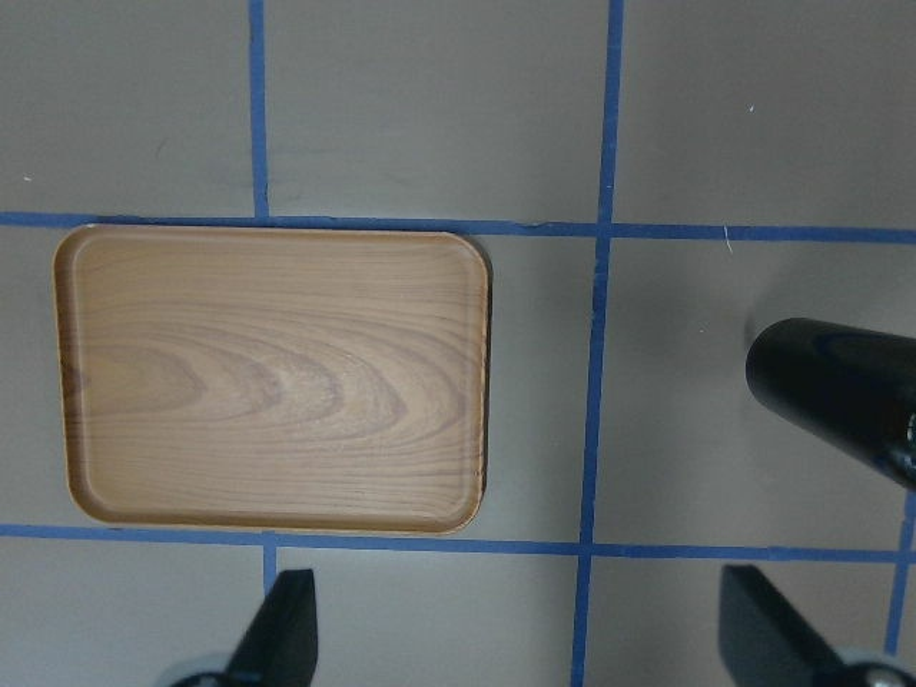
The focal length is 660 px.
Would you mind estimating how wide the tray at [262, 378] is? Give it in inches.

12.3 in

So how far away from us is the tray at [262, 378] in this picture? Give it in inches.

19.2 in

